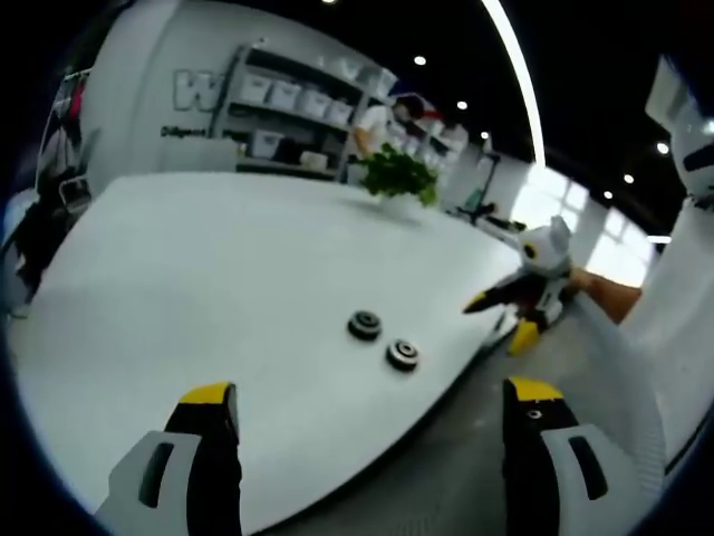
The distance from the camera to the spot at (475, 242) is 122.5 cm.
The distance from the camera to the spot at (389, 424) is 19.6 cm.
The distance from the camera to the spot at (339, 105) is 198.0 cm.
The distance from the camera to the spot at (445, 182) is 439.0 cm.
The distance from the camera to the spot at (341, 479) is 13.6 cm.
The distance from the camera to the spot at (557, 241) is 23.7 cm.
